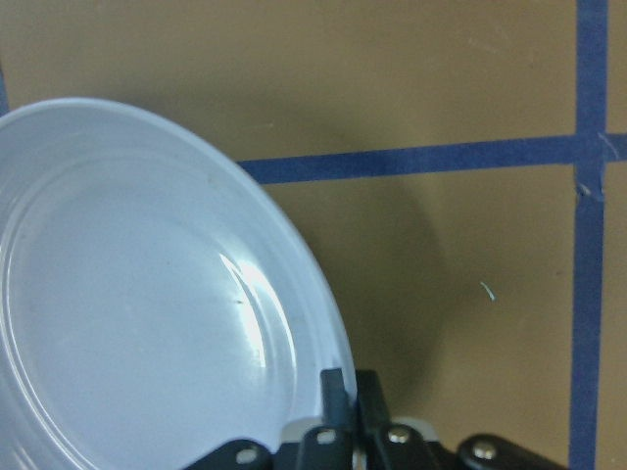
Question: The spot at (493, 84) or the spot at (74, 316): which one is farther away from the camera?
Answer: spot at (74, 316)

Question: Estimate the real-world distance between the spot at (379, 148) and the spot at (53, 17). Give it in mm. Leave out the unit.
Answer: 146

Question: the depth at the spot at (379, 148)? Give it in mm. Leave out the unit.
Answer: 172

